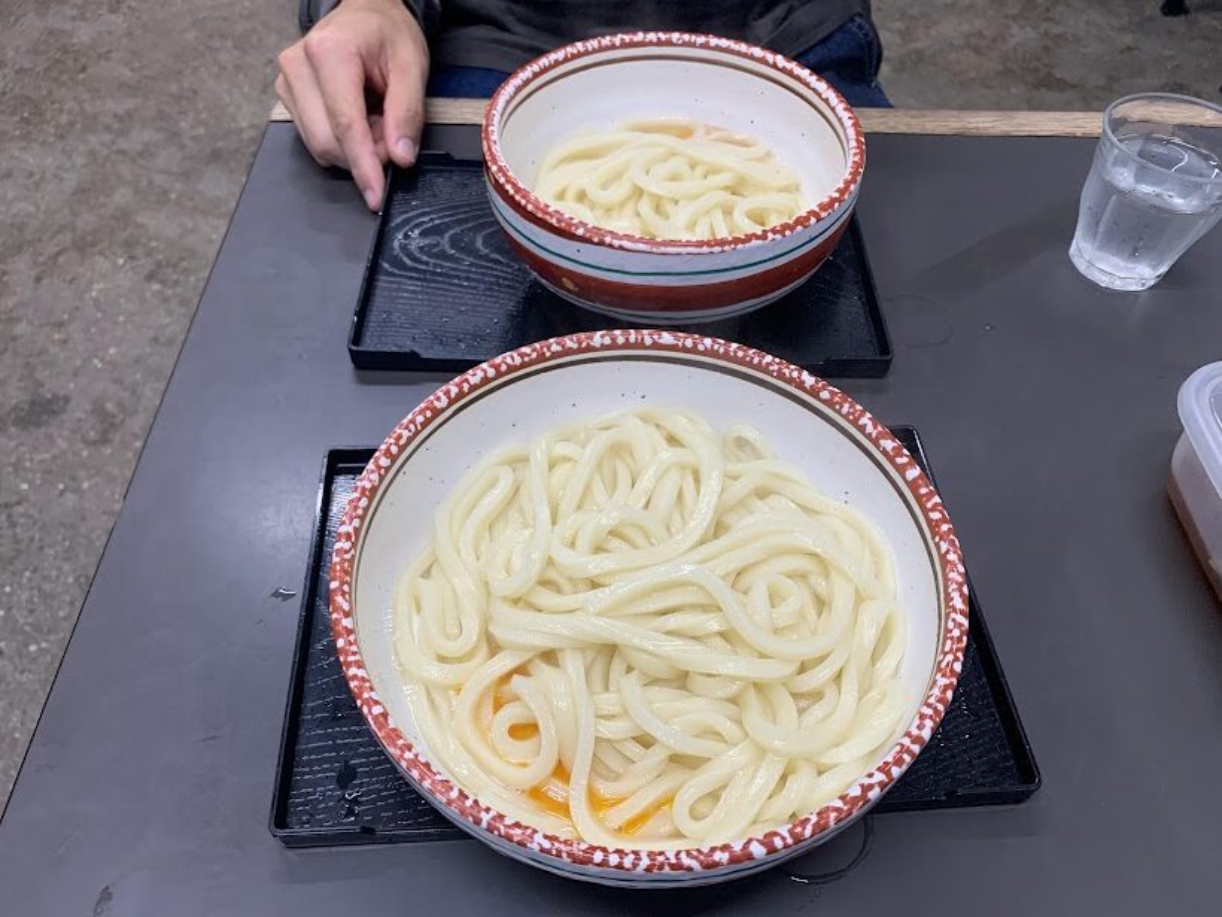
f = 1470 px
- Tell me how long the black plastic tray near (389, 808) is, end to end. In cm, please. Number only.
= 28.9
- What would you say the width of the bowl of udon noodles near (647, 607) is? In cm, please. Number only.
= 24.3
- Grasp planning: width of the white ceramic bowl near (590, 394)? In cm, please. Number only.
= 24.5
- How far is the black plastic tray near (389, 808) to the bowl of udon noodles near (647, 607)? In cm, please. Number only.
= 12.4
